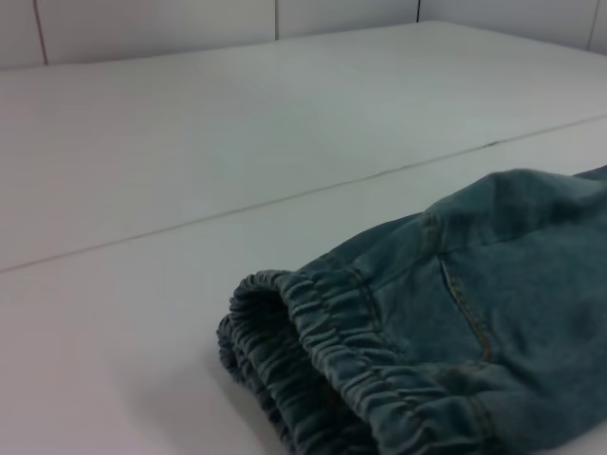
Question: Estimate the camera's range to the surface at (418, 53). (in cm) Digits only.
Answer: 98.5

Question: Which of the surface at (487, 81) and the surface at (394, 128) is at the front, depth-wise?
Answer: surface at (394, 128)

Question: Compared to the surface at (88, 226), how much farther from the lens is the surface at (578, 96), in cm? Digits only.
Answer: 33.0

